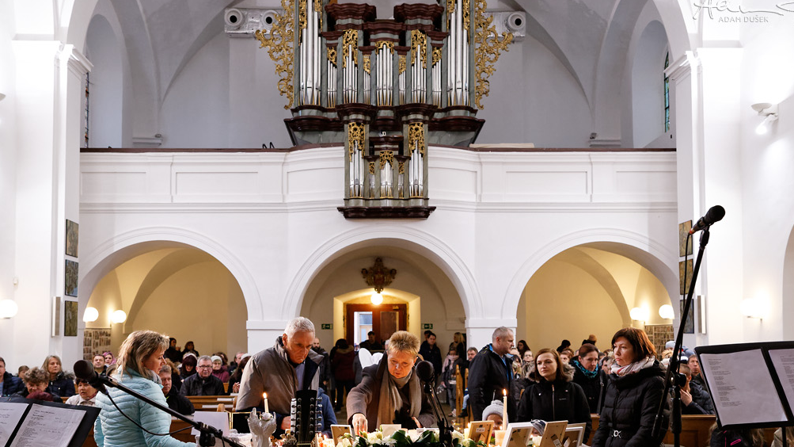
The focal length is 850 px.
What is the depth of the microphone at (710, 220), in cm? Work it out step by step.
Opposite edges: (690, 231), (724, 208)
True size across the view ≈ 13.7 cm
Size in the image = √((724 - 690)² + (231 - 208)²) = 41 px
Depth = focal length · true size / size in the image = 850 · 13.7 / 41 = 284.0 cm
